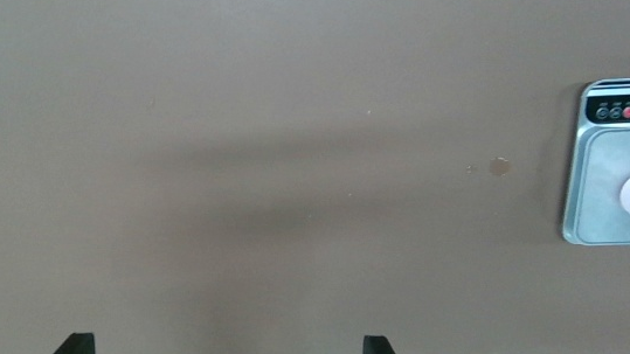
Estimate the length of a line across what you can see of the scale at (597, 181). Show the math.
True size ≈ 19.7 cm
Edge pixels: (595, 82), (595, 244)
Size in the image = 244 − 82 = 162 px
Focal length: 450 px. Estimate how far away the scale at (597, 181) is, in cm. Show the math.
Depth = focal length × true size / size in the image = 450 × 19.7 / 162 = 54.7 cm
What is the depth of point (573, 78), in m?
0.52
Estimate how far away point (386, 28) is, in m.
0.52
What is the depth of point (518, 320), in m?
0.62
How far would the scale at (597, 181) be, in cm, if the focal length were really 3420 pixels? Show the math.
Depth = focal length × true size / size in the image = 3420 × 19.7 / 162 = 415.9 cm
